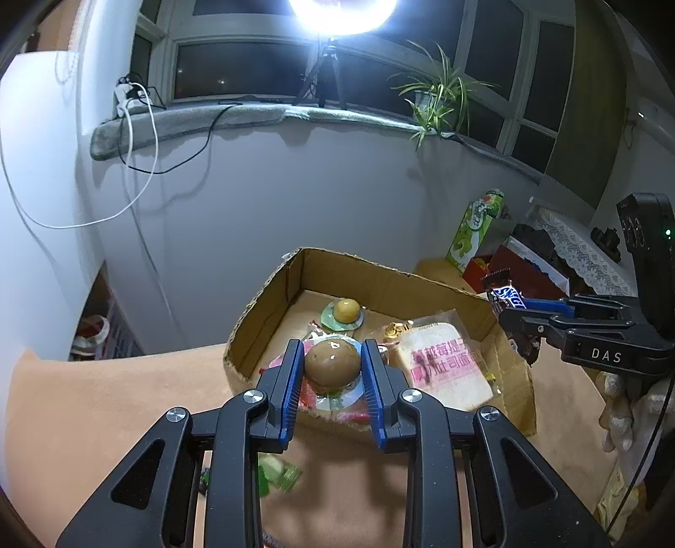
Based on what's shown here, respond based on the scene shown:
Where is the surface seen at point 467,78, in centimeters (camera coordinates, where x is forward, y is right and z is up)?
(109.5, 84.4, 127.3)

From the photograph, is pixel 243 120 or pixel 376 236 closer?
pixel 243 120

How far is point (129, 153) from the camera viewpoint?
1.103 feet

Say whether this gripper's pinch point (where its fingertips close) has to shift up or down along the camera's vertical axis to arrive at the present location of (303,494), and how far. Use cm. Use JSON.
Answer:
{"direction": "down", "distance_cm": 12.8}

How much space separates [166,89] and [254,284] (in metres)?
1.015

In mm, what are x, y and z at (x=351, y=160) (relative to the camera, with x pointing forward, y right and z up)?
(564, 43, 281)

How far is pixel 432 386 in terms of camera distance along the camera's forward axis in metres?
0.198

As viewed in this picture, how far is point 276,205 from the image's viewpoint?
1.882ft

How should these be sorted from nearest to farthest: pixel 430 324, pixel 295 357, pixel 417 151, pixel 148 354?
pixel 295 357
pixel 430 324
pixel 417 151
pixel 148 354

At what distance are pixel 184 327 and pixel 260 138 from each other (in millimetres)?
587

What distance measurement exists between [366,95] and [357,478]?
1.471m

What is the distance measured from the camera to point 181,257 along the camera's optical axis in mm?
561

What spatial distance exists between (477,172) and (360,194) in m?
0.434

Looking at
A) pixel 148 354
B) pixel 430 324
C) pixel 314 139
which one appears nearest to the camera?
pixel 430 324

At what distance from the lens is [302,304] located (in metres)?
0.294

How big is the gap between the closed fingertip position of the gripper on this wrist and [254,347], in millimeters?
118

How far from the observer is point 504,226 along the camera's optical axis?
764 millimetres

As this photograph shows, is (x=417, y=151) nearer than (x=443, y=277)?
Yes

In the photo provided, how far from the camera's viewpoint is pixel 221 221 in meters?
0.547

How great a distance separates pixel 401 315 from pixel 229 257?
1.557 ft

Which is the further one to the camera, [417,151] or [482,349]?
[417,151]

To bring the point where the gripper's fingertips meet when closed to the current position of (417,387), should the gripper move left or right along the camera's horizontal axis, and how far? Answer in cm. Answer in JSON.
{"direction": "right", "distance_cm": 7.1}

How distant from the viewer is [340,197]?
0.618 m

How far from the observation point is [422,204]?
72.4cm

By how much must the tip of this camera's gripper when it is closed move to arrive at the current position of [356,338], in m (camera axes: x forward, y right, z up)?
(0.140, 0.025, -0.027)

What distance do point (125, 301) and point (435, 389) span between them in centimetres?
77.2

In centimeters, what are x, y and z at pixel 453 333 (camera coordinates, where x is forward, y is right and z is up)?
(23.4, 11.9, -5.3)
